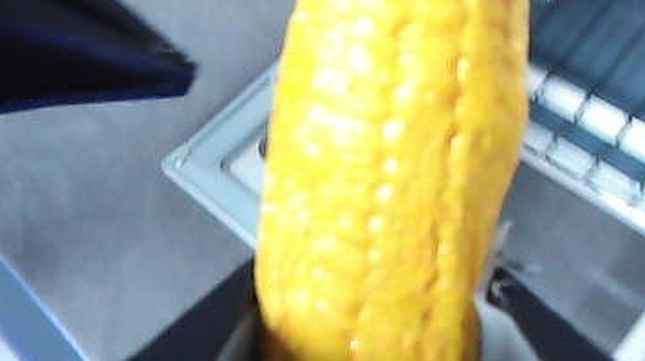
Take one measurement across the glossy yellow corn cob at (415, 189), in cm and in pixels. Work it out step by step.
Physical size ~ 3.2 cm
Endpoints: (267, 170), (503, 201)
Apparent size = sqrt((503 - 267)**2 + (201 - 170)**2) = 238 px
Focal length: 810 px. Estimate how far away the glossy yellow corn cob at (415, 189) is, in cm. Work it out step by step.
Distance = focal length * physical size / apparent size = 810 * 3.2 / 238 = 10.9 cm
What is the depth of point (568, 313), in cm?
43.3
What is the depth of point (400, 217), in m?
0.101
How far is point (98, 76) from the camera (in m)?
0.246
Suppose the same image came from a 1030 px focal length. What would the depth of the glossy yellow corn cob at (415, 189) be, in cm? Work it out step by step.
Distance = focal length * physical size / apparent size = 1030 * 3.2 / 238 = 13.8 cm
